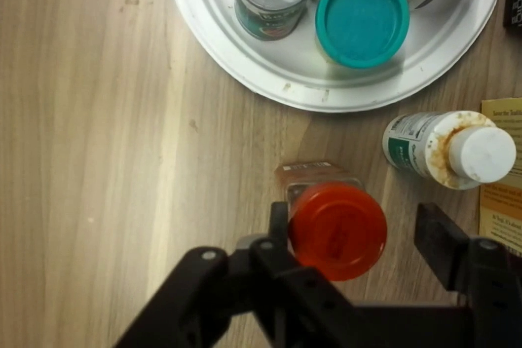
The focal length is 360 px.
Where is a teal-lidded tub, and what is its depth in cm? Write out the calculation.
Pixel: (362, 26)
Opposite edges: (316, 30), (407, 30)
Span in the image = 407 - 316 = 91 px
Actual span ≈ 5.0 cm
Depth = focal length · actual span / span in the image = 360 · 5.0 / 91 = 19.8 cm
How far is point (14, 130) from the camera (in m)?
0.250
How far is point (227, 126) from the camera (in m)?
0.255
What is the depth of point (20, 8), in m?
0.239
